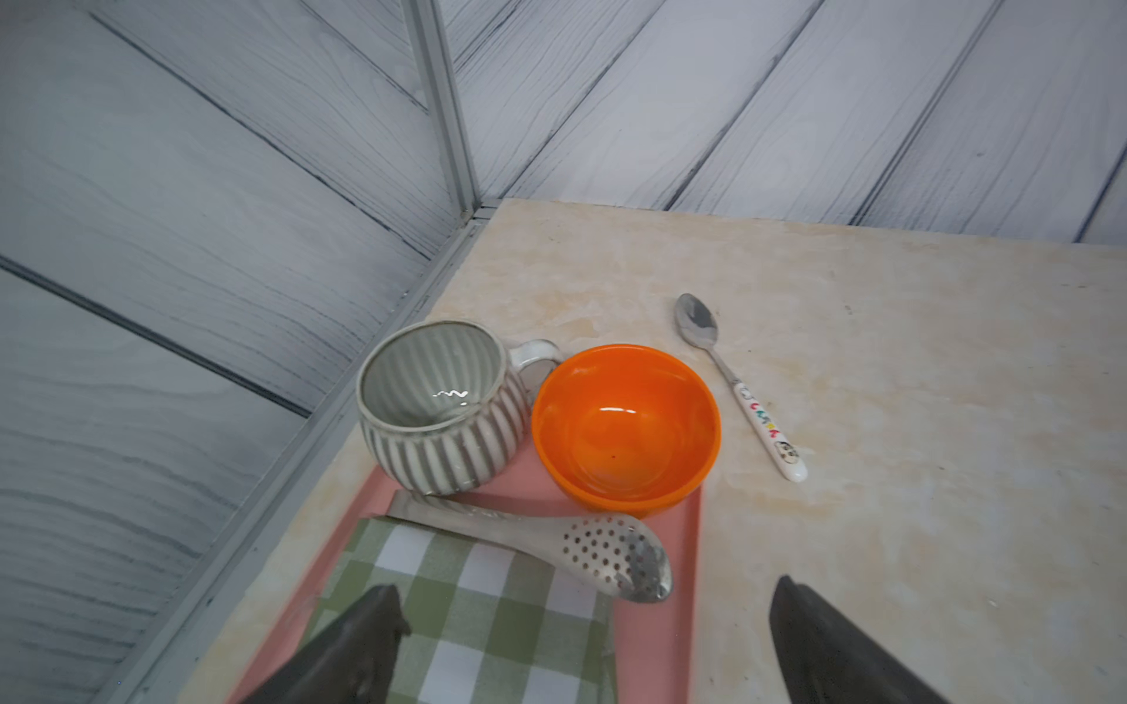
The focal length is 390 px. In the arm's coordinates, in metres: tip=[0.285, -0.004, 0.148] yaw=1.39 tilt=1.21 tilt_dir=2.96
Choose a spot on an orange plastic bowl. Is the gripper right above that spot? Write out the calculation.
Orange plastic bowl: pixel (626, 426)
Where the gripper would land: (578, 676)
Gap right in the image: about 0.035 m
Gap up in the image: about 0.131 m
Image right, in the arm's axes = (cos(yaw), sin(yaw)) = (cos(1.39), sin(1.39)) = (0.180, 0.984)
Image up, in the arm's axes = (-sin(yaw), cos(yaw)) = (-0.984, 0.180)
Move = gap right * image right + gap up * image up = 0.035 * (0.180, 0.984) + 0.131 * (-0.984, 0.180) = (-0.123, 0.058) m
Goal = tip + move = (0.285, -0.004) + (-0.123, 0.058) = (0.162, 0.054) m
Length of the move = sqrt((-0.123)^2 + 0.058^2) = 0.136 m
Lined up (within 0.02 m)? 0.136 >= 0.02, so no
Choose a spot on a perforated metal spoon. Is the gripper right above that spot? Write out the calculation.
Perforated metal spoon: pixel (608, 555)
Where the gripper would land: (578, 676)
Gap right in the image: about 0.014 m
Gap up in the image: about 0.039 m
Image right, in the arm's axes = (cos(yaw), sin(yaw)) = (cos(1.39), sin(1.39)) = (0.180, 0.984)
Image up, in the arm's axes = (-sin(yaw), cos(yaw)) = (-0.984, 0.180)
Move = gap right * image right + gap up * image up = 0.014 * (0.180, 0.984) + 0.039 * (-0.984, 0.180) = (-0.036, 0.021) m
Goal = tip + move = (0.285, -0.004) + (-0.036, 0.021) = (0.249, 0.017) m
Length of the move = sqrt((-0.036)^2 + 0.021^2) = 0.042 m
Lined up (within 0.02 m)? 0.042 >= 0.02, so no
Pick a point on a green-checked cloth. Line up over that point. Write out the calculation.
Green-checked cloth: pixel (476, 623)
Where the gripper would land: (578, 676)
Gap right in the image: about -0.050 m
Gap up in the image: about 0.020 m
Image right, in the arm's axes = (cos(yaw), sin(yaw)) = (cos(1.39), sin(1.39)) = (0.180, 0.984)
Image up, in the arm's axes = (-sin(yaw), cos(yaw)) = (-0.984, 0.180)
Move = gap right * image right + gap up * image up = -0.050 * (0.180, 0.984) + 0.020 * (-0.984, 0.180) = (-0.029, -0.046) m
Goal = tip + move = (0.285, -0.004) + (-0.029, -0.046) = (0.256, -0.050) m
Length of the move = sqrt((-0.029)^2 + (-0.046)^2) = 0.054 m
Already lined up (within 0.02 m)? 0.054 >= 0.02, so no
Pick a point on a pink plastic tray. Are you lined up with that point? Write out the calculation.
Pink plastic tray: pixel (661, 635)
Where the gripper would land: (578, 676)
Gap right in the image: about 0.045 m
Gap up in the image: about 0.019 m
Image right, in the arm's axes = (cos(yaw), sin(yaw)) = (cos(1.39), sin(1.39)) = (0.180, 0.984)
Image up, in the arm's axes = (-sin(yaw), cos(yaw)) = (-0.984, 0.180)
Move = gap right * image right + gap up * image up = 0.045 * (0.180, 0.984) + 0.019 * (-0.984, 0.180) = (-0.011, 0.048) m
Goal = tip + move = (0.285, -0.004) + (-0.011, 0.048) = (0.274, 0.044) m
Length of the move = sqrt((-0.011)^2 + 0.048^2) = 0.049 m
Lined up (within 0.02 m)? 0.049 >= 0.02, so no
